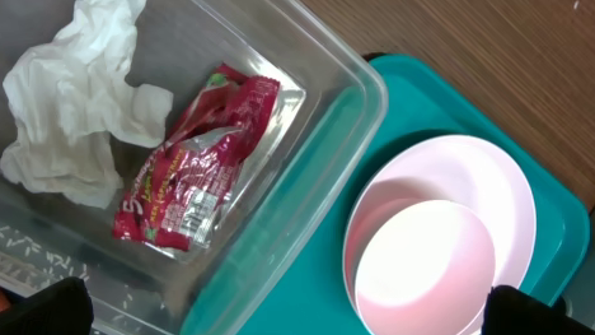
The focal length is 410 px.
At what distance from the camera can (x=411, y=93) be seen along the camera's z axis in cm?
33.3

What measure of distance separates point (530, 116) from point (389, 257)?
0.184 m

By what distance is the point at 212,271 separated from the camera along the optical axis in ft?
1.011

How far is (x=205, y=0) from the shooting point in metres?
0.272

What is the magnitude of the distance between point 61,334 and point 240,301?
0.541ft

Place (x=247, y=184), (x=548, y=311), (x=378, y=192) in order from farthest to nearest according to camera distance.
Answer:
(x=378, y=192), (x=247, y=184), (x=548, y=311)

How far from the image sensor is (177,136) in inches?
10.23

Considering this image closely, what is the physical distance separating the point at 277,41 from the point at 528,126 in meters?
0.247

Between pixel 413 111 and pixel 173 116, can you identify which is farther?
pixel 413 111

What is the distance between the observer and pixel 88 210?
0.275 m

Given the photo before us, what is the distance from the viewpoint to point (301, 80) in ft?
1.000

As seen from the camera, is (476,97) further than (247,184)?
Yes

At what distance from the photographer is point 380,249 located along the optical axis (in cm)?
34.6

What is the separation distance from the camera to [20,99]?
0.727 feet

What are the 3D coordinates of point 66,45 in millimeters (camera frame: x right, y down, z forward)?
(-135, -71, 235)

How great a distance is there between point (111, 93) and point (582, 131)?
41.6cm

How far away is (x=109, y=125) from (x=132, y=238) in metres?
0.073

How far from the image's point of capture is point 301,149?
1.013 feet

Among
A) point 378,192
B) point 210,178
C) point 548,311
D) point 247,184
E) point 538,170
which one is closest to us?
point 548,311

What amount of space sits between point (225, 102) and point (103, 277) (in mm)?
149

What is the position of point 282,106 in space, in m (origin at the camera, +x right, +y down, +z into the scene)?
(-0.011, -0.045, 0.303)

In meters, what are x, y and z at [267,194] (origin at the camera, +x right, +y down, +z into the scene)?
(-0.022, 0.020, 0.307)

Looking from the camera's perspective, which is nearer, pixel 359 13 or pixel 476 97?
pixel 359 13
